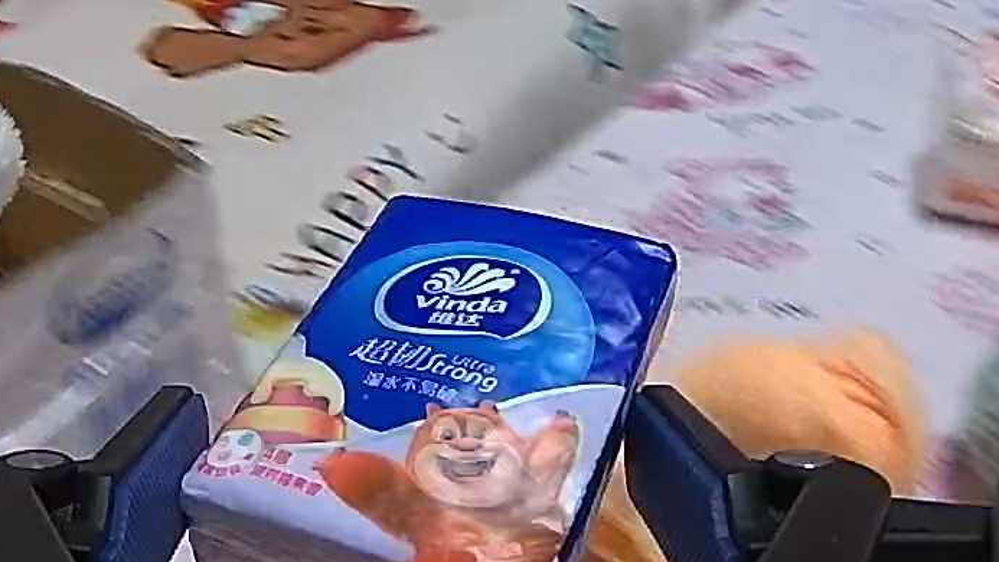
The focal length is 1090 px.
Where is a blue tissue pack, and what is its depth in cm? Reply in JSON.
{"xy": [405, 484], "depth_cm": 10.1}
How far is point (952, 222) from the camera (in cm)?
42.8
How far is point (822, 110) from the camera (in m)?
0.538
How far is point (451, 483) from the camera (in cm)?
10.1
